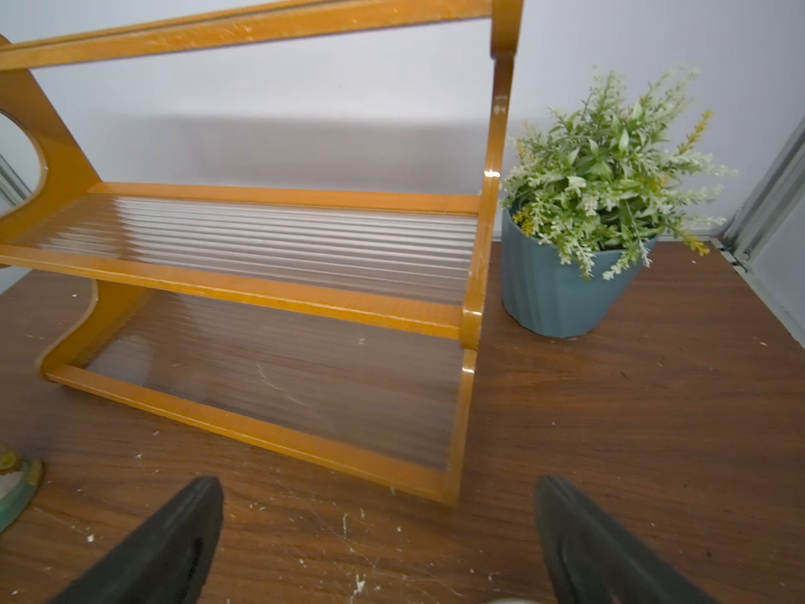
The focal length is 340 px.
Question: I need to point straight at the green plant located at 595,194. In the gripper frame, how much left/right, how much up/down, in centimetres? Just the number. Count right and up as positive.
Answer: 17.6, 4.3

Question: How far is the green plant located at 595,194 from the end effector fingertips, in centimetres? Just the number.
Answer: 27.5

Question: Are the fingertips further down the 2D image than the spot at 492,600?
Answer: no

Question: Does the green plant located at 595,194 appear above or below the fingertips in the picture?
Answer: above

